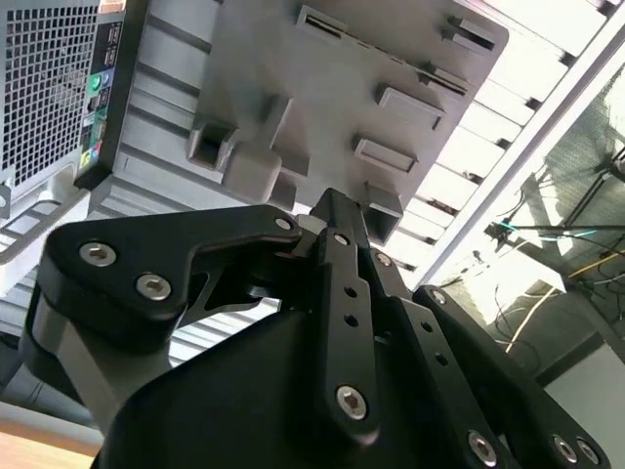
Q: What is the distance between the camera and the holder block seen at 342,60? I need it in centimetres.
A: 31.4 cm
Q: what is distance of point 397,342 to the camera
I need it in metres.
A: 0.095 m
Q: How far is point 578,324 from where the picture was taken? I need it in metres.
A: 1.521 m
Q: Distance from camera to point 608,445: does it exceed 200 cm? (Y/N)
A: N
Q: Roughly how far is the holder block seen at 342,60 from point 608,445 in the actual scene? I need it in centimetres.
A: 178.0 cm
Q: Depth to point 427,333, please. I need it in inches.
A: 3.7 in
